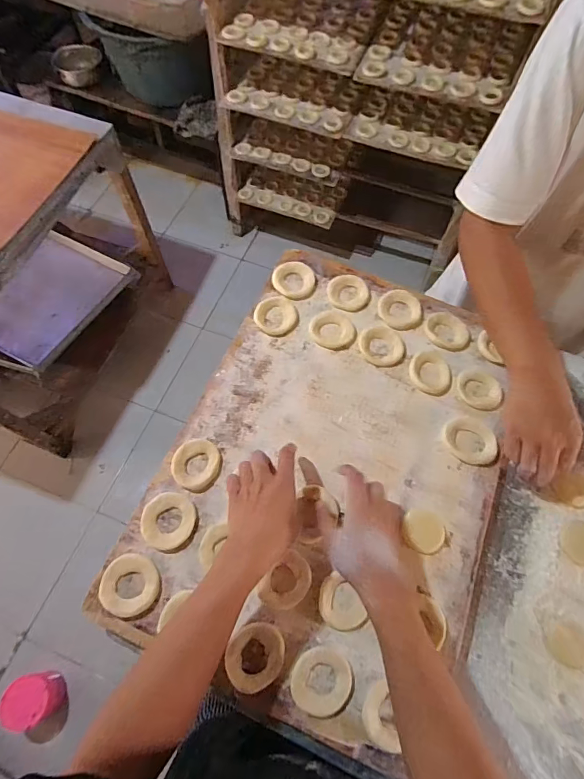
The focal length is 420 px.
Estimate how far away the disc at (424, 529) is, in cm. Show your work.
Edges: (424, 510), (425, 555)
Actual size: about 5.8 cm
Size in the image = sqrt((425 - 424)^2 + (555 - 510)^2) = 45 px
Depth = focal length * actual size / size in the image = 420 * 5.8 / 45 = 54.1 cm
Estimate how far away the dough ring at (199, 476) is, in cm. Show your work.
Edges: (196, 439), (196, 493)
Actual size: about 7.3 cm
Size in the image = 493 - 439 = 54 px
Depth = focal length * actual size / size in the image = 420 * 7.3 / 54 = 56.8 cm
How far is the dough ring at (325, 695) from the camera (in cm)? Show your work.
Edges: (321, 646), (321, 718)
Actual size: about 8.2 cm
Size in the image = 718 - 646 = 72 px
Depth = focal length * actual size / size in the image = 420 * 8.2 / 72 = 47.8 cm
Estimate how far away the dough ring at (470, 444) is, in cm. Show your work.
Edges: (442, 439), (497, 439)
Actual size: about 7.8 cm
Size in the image = 497 - 442 = 55 px
Depth = focal length * actual size / size in the image = 420 * 7.8 / 55 = 59.6 cm
